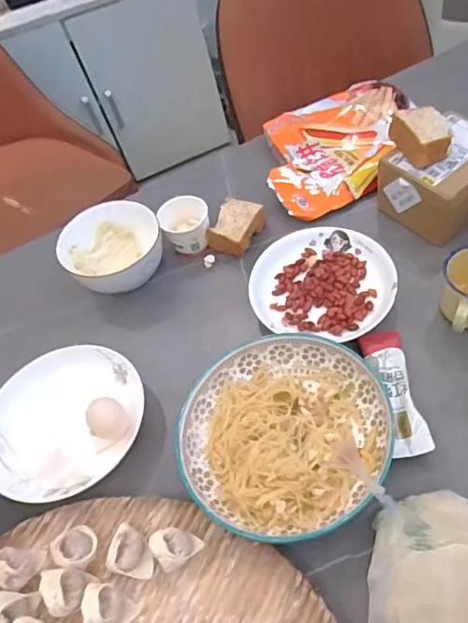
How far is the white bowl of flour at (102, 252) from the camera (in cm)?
70.2
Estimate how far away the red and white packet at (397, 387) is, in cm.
57.0
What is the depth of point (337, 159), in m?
0.782
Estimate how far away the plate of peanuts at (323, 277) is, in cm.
65.9
